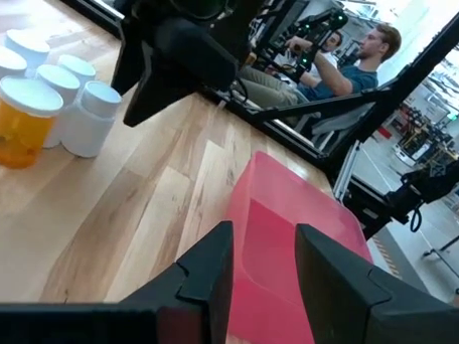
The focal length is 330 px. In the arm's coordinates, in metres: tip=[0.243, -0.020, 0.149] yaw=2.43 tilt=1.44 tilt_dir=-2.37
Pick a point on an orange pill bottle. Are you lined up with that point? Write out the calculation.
Orange pill bottle: pixel (29, 104)
Spot straight below the gripper: below the picture
Offset right in the picture ≈ -0.146 m
Offset up in the picture ≈ 0.162 m
Picture right, in the arm's axes = (cos(yaw), sin(yaw)) = (cos(2.43), sin(2.43)) = (-0.757, 0.653)
Picture up, in the arm's axes = (-sin(yaw), cos(yaw)) = (-0.653, -0.757)
Move = offset right × picture right + offset up × picture up = -0.146 × (-0.757, 0.653) + 0.162 × (-0.653, -0.757) = (0.005, -0.218) m
New position = tip + move = (0.243, -0.020) + (0.005, -0.218) = (0.248, -0.238) m
Length of the move = √(0.005² + (-0.218)²) = 0.218 m
Lined up (within 0.02 m)? 0.218 ≥ 0.02, so no
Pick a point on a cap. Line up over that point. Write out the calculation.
Cap: pixel (101, 100)
Spot straight below the gripper: below the picture
Offset right in the picture ≈ -0.114 m
Offset up in the picture ≈ 0.228 m
Picture right, in the arm's axes = (cos(yaw), sin(yaw)) = (cos(2.43), sin(2.43)) = (-0.757, 0.653)
Picture up, in the arm's axes = (-sin(yaw), cos(yaw)) = (-0.653, -0.757)
Move = offset right × picture right + offset up × picture up = -0.114 × (-0.757, 0.653) + 0.228 × (-0.653, -0.757) = (-0.063, -0.247) m
New position = tip + move = (0.243, -0.020) + (-0.063, -0.247) = (0.180, -0.267) m
Length of the move = √((-0.063)² + (-0.247)²) = 0.255 m
Lined up before the move (within 0.02 m)? 0.255 ≥ 0.02, so no
